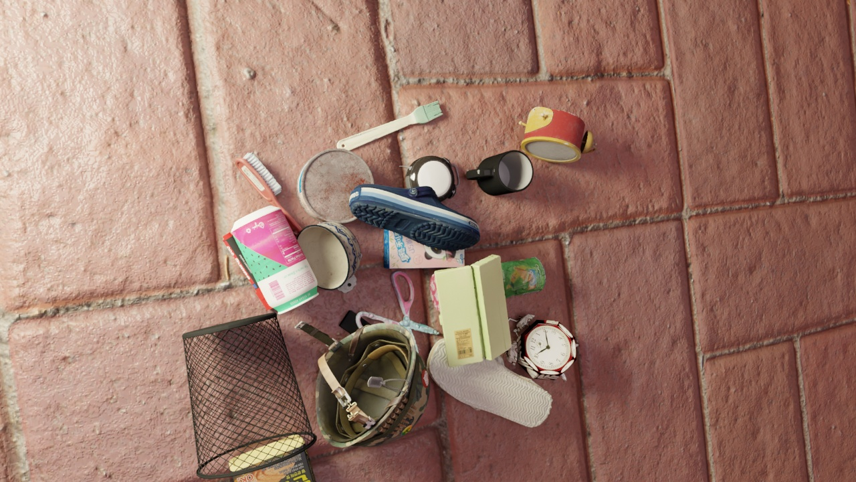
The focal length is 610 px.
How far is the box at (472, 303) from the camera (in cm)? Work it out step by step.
Edges: (467, 266), (479, 362)
Actual span across the line of sight ≈ 17.5 cm
Span in pixels = √((479 - 467)² + (362 - 266)²) = 97 px
Depth = focal length × actual span / span in pixels = 610 × 17.5 / 97 = 110.1 cm
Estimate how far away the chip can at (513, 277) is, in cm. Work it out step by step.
Edges: (430, 293), (545, 272)
Actual span across the line of sight ≈ 22.3 cm
Span in pixels = √((545 - 430)² + (293 - 272)²) = 117 px
Depth = focal length × actual span / span in pixels = 610 × 22.3 / 117 = 116.3 cm
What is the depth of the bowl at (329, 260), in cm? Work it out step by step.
Edges: (309, 225), (337, 289)
Actual span across the line of sight ≈ 12.0 cm
Span in pixels = √((337 - 309)² + (289 - 225)²) = 70 px
Depth = focal length × actual span / span in pixels = 610 × 12.0 / 70 = 104.6 cm
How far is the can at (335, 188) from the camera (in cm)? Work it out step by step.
Edges: (297, 183), (373, 182)
Actual span across the line of sight ≈ 13.5 cm
Span in pixels = √((373 - 297)² + (183 - 182)²) = 76 px
Depth = focal length × actual span / span in pixels = 610 × 13.5 / 76 = 108.4 cm
